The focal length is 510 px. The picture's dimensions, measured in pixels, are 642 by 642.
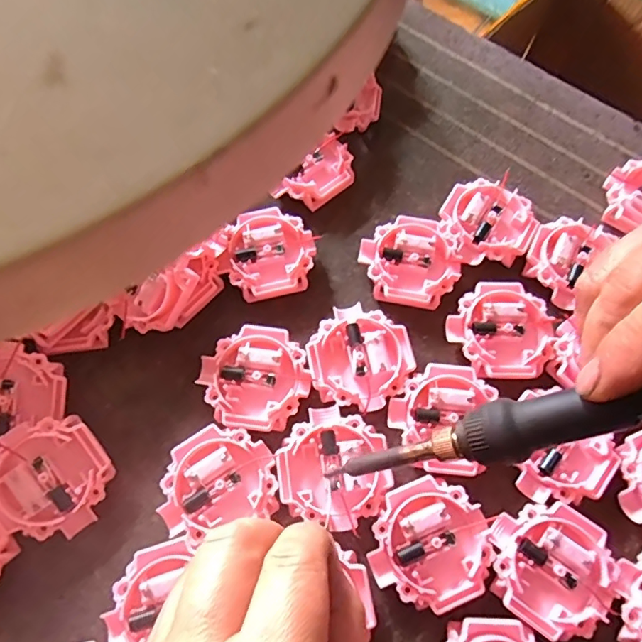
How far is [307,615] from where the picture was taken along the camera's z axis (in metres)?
0.150

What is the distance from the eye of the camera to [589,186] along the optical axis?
12.49 inches

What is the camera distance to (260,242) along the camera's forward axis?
283mm

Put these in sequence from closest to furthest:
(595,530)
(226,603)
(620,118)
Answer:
(226,603)
(595,530)
(620,118)

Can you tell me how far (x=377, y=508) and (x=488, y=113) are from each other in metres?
0.263

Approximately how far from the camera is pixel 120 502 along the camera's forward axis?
24.4 cm

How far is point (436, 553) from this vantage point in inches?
8.87

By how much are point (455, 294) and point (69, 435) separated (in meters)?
0.205

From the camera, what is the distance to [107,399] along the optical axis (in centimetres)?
26.5

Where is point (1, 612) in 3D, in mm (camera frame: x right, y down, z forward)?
(-143, 130, 227)

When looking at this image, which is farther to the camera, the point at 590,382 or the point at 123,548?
the point at 123,548

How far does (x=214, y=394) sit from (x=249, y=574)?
0.341ft

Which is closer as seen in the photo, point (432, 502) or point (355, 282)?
point (432, 502)

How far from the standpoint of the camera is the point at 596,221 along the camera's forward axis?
0.311 metres

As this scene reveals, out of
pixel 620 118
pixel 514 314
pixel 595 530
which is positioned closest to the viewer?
pixel 595 530

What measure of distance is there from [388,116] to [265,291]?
0.152 metres

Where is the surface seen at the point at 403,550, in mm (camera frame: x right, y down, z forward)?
(36, 101, 224)

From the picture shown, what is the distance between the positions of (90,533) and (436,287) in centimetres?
21.0

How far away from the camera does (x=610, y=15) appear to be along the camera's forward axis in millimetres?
667

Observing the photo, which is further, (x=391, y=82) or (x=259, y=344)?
(x=391, y=82)

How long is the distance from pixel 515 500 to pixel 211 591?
0.150m

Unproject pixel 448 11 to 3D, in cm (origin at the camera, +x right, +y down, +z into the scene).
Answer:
(31.8, -77.4, 127.0)

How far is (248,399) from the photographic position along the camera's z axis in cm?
25.6
